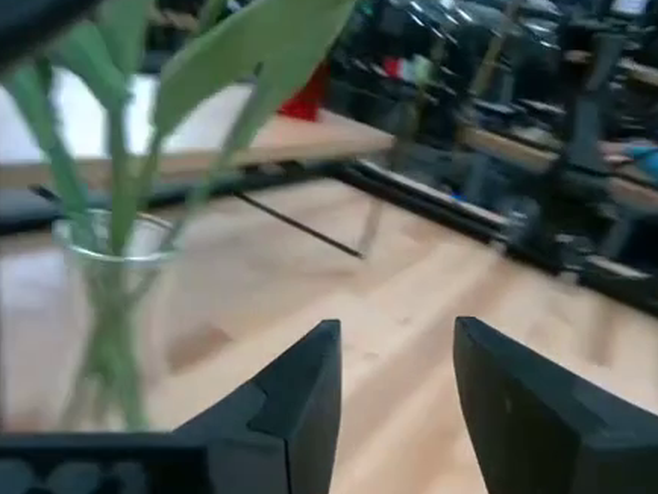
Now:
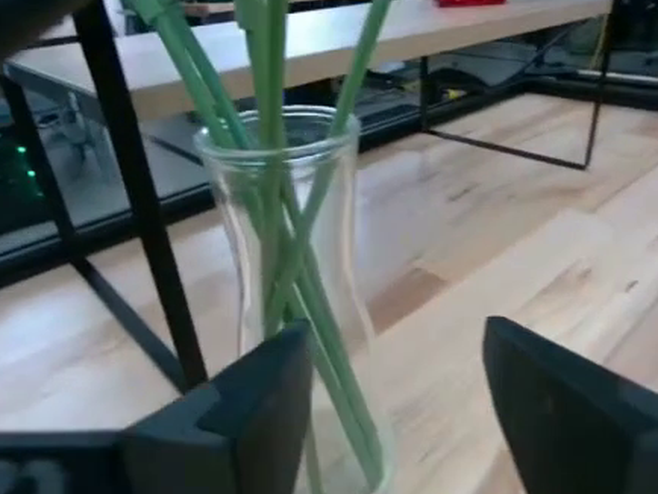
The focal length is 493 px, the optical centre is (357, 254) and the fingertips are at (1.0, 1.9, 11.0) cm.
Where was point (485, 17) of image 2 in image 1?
[299, 138]
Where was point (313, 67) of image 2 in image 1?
[166, 166]
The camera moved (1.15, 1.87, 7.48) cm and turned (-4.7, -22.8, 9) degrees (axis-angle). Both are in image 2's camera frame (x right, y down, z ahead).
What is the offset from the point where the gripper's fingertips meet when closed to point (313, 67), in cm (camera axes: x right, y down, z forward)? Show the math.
In image 1: (166, 166)
Lens distortion: small
Without the rotation = (166, 166) rotated by (4.7, 22.8, -9) degrees = (355, 146)
Shift in y = 146 - 67 = 79 px
Pixels from centre = 146 - 254 = -108 px
Depth = (focal length · move down - pixels from centre · move ahead) / shift = (493 · 1.87 - (-108) · 7.48) / 79 = (921.91 - (-807.84)) / 79 = 1729.75 / 79 = 21.9 cm
Right of the camera = (x - centre x) · depth / focal length = (313 - 357) · 21.9 / 493 = -2.0 cm
Down from the camera = (y - centre y) · depth / focal length = (67 - 254) · 21.9 / 493 = -8.3 cm
From the fingertips = (right, down, depth) - fingertips = (-2.0, -8.3, 21.9) - (1.0, 1.9, 11.0) = (-3.0, -10.2, 10.9) cm
If I closed now, would that point be between the fingertips? no
